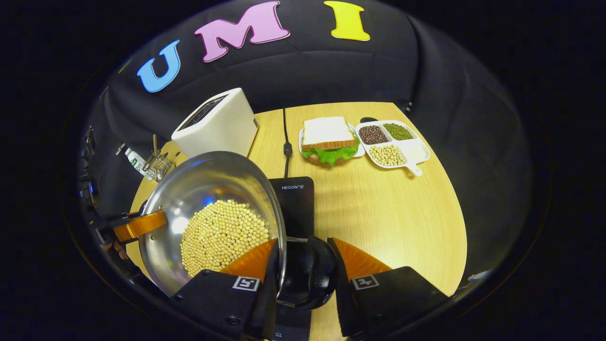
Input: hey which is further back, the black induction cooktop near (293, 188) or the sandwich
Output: The sandwich
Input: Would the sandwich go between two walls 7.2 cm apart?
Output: No
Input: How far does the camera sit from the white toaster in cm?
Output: 25.1 cm
